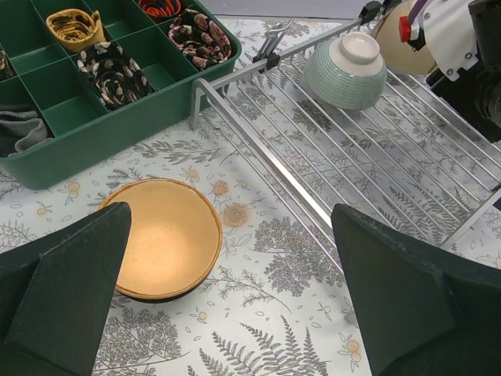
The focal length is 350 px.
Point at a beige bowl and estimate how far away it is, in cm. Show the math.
Position in the image: (402, 60)
Endpoints: (391, 11), (411, 74)
Span in pixels = sqrt((411 - 391)^2 + (74 - 11)^2) = 66 px
Physical span: about 9.9 cm
Distance from the camera = focal length * physical span / span in pixels = 350 * 9.9 / 66 = 52.5 cm
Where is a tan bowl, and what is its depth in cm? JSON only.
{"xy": [173, 250], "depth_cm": 30.2}
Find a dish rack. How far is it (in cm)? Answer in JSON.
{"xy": [404, 160], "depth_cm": 47.7}
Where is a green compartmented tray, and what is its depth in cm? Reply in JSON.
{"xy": [91, 133], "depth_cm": 34.9}
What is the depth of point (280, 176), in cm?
34.7
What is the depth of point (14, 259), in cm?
8.4
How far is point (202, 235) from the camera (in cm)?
31.4
